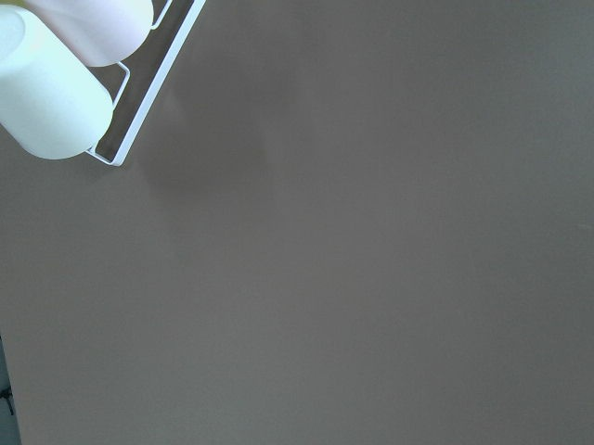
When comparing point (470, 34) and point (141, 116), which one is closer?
point (470, 34)

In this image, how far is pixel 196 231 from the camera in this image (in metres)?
0.40

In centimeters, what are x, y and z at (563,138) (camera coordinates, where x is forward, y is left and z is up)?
(35.6, -22.0, 7.2)

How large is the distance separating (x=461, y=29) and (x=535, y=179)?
142 millimetres

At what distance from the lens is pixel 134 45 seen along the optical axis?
0.32 meters

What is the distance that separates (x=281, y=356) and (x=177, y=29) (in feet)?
1.04

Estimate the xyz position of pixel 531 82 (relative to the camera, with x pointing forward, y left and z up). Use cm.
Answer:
(35.9, -19.5, 11.9)

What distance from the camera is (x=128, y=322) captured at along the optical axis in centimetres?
41.5

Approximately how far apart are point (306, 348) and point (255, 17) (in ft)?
1.00

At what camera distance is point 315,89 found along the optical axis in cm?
38.6

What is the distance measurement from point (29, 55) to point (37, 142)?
7.0 cm

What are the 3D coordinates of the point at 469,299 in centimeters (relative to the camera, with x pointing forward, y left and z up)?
(36.8, -14.6, -6.4)

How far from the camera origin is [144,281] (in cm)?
41.2

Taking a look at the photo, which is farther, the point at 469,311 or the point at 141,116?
the point at 141,116

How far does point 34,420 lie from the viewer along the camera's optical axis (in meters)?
0.43

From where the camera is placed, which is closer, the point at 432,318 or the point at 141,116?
the point at 432,318

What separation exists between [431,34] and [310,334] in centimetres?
28.2

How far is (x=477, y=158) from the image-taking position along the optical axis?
366 millimetres

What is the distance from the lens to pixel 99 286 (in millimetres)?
419

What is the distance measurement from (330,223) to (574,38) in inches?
9.97

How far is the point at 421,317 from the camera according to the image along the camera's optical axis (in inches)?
14.71
